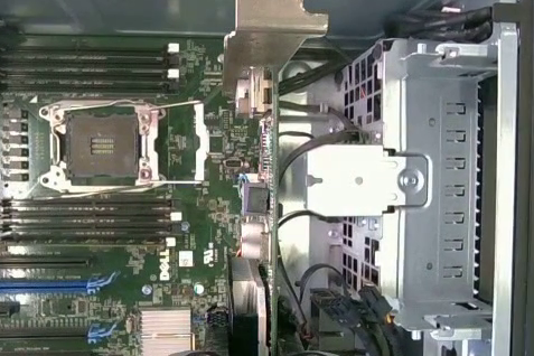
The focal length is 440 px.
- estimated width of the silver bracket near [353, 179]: 4.8 centimetres
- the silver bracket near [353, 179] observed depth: 30.0 centimetres
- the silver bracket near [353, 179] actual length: 8.3 centimetres
